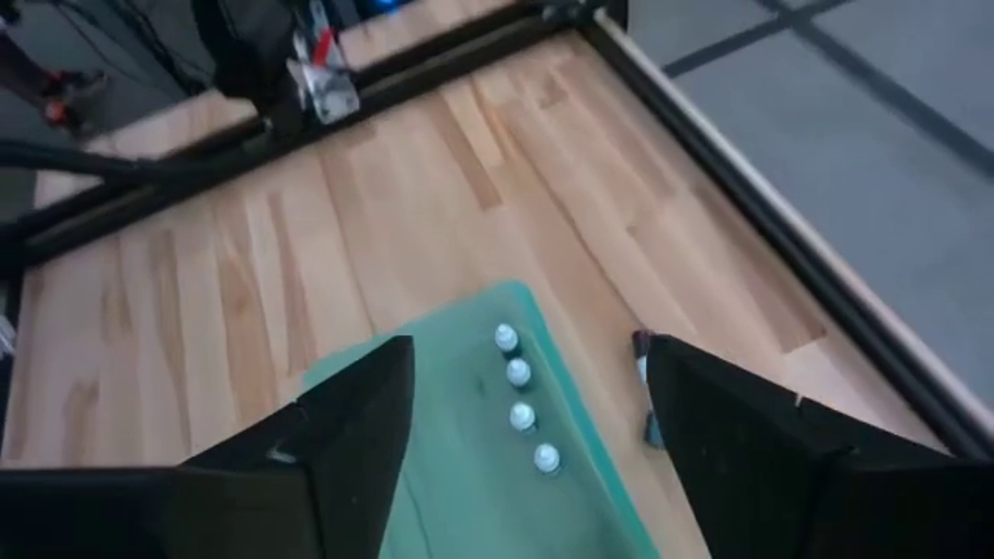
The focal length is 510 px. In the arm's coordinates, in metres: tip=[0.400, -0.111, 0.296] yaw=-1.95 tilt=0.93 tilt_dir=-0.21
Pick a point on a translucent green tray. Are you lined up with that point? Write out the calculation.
Translucent green tray: at (482, 510)
Going straight down, the gripper lands at: (605, 517)
Error right in the image ≈ -0.090 m
Error up in the image ≈ 0.008 m
Image right, in the arm's axes = (cos(yaw), sin(yaw)) = (cos(-1.95), sin(-1.95)) = (-0.370, -0.929)
Image up, in the arm's axes = (-sin(yaw), cos(yaw)) = (0.929, -0.370)
Move = error right * image right + error up * image up = -0.090 * (-0.370, -0.929) + 0.008 * (0.929, -0.370) = (0.041, 0.081) m
New position = tip + move = (0.400, -0.111) + (0.041, 0.081) = (0.441, -0.030) m
Length of the move = sqrt(0.041^2 + 0.081^2) = 0.091 m
Lined up (within 0.02 m)? 0.091 >= 0.02, so no
